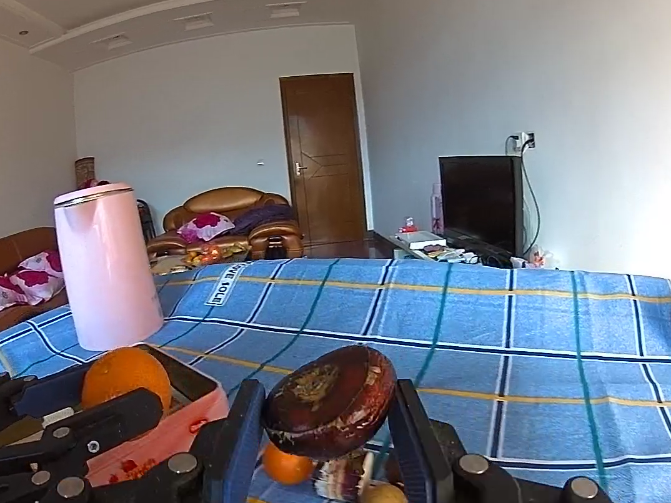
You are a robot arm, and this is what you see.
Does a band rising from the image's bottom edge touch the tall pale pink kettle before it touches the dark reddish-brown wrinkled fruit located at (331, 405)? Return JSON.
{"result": "no"}
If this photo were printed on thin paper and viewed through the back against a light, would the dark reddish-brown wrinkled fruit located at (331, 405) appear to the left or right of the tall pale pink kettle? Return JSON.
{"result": "left"}
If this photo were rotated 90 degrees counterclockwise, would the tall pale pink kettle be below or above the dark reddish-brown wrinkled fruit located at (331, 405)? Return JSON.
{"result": "below"}
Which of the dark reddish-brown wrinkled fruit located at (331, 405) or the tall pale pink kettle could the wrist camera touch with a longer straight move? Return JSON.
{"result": "the tall pale pink kettle"}
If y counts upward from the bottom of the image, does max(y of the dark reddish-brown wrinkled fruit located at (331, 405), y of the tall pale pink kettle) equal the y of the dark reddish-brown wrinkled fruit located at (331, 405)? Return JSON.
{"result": "no"}
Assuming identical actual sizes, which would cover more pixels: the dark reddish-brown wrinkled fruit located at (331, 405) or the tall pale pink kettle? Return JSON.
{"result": "the dark reddish-brown wrinkled fruit"}
